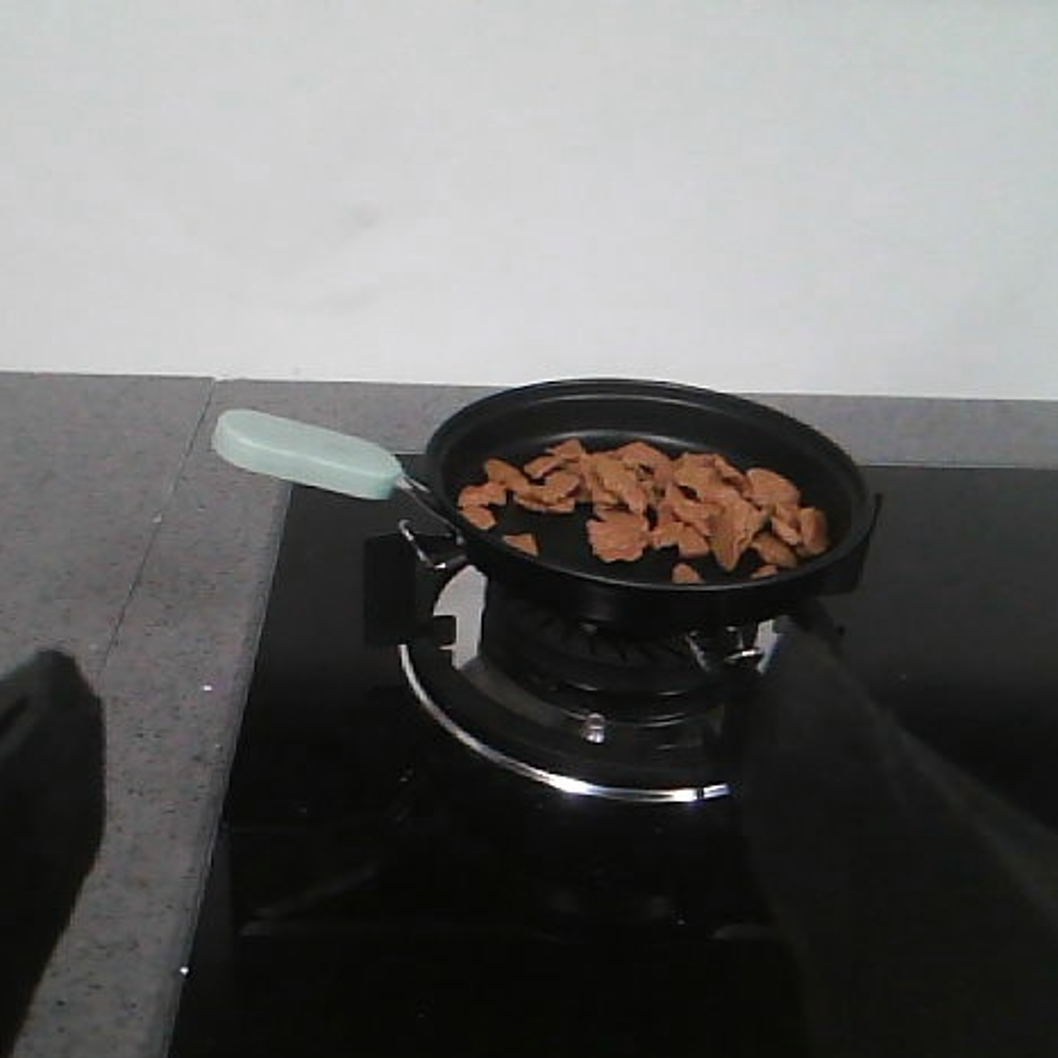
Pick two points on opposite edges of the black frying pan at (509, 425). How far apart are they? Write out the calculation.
Physical size: about 22.0 cm
Edge pixels: (217, 436), (867, 544)
Size in the image = sqrt((867 - 217)^2 + (544 - 436)^2) = 659 px
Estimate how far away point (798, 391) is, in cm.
71.2
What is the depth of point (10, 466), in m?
0.586
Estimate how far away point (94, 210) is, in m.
0.641
